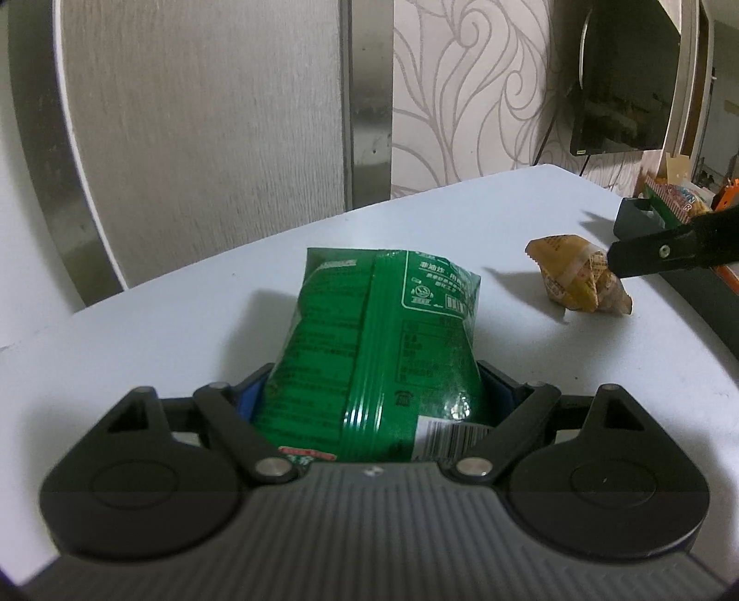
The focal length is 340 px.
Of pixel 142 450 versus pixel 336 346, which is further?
pixel 336 346

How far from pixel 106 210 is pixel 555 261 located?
38.3 cm

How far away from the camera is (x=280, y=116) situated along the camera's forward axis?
0.994ft

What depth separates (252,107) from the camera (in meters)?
0.282

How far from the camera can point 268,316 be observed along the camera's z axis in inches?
8.20

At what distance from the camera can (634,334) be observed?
19.2 cm

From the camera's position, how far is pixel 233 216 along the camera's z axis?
334 mm

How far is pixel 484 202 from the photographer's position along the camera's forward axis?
13.49 inches

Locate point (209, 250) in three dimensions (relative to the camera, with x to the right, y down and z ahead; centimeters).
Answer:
(-17.8, -3.7, 33.8)

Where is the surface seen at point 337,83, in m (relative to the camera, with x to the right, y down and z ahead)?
(-0.039, -0.208, 0.311)

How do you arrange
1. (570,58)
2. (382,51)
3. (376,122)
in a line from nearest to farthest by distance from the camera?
(382,51)
(376,122)
(570,58)

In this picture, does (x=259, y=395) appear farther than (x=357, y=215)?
No

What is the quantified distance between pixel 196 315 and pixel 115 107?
20.8cm

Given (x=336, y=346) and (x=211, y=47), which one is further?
(x=211, y=47)

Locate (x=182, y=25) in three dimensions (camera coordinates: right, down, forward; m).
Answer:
(-0.167, -0.226, 0.198)

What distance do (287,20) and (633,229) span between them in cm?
39.5

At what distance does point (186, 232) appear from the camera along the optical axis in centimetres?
31.3

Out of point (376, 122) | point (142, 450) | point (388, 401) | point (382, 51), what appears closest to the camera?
point (142, 450)

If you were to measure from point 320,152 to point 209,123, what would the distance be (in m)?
0.125

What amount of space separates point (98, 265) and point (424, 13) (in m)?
0.494

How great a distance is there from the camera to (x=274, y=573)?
1.34 inches

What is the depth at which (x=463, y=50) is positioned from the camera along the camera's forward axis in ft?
1.359

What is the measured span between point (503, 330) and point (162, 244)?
32.2 centimetres
